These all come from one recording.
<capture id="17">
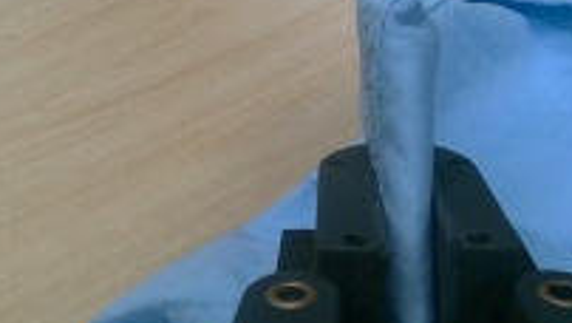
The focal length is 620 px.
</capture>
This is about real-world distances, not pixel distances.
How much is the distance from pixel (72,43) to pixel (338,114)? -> It's about 4.8 inches.
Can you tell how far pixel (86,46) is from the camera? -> Close to 10.1 inches.
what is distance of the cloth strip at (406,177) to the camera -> 3.7 inches or so.
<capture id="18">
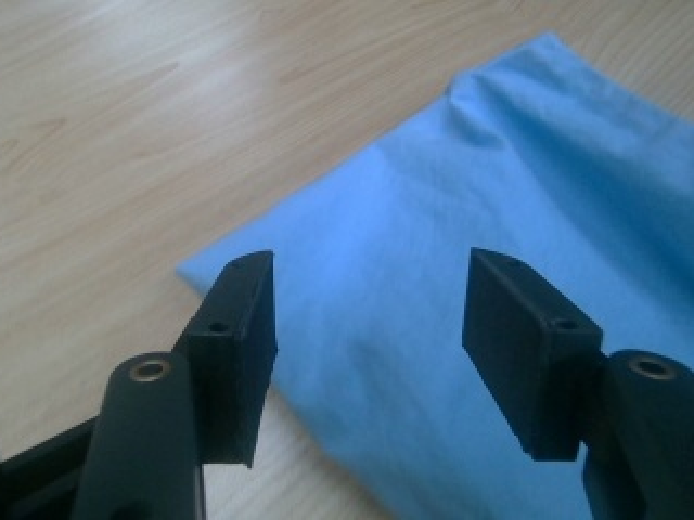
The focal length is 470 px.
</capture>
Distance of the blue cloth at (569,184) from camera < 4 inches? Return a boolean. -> False
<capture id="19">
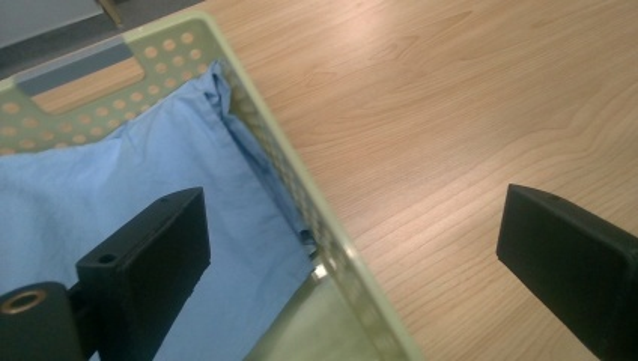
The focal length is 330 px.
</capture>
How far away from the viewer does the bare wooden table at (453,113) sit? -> 11.5 inches or so.
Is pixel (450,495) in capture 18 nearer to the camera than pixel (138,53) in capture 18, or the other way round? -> The closer one is pixel (450,495) in capture 18.
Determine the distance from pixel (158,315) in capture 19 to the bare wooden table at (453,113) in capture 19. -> The distance is about 11.2 inches.
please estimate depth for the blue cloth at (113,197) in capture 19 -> The blue cloth at (113,197) in capture 19 sits about 9.9 inches away.
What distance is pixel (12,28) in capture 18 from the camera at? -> 11.1 inches or so.
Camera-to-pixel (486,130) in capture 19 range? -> Roughly 11.1 inches from the viewpoint.
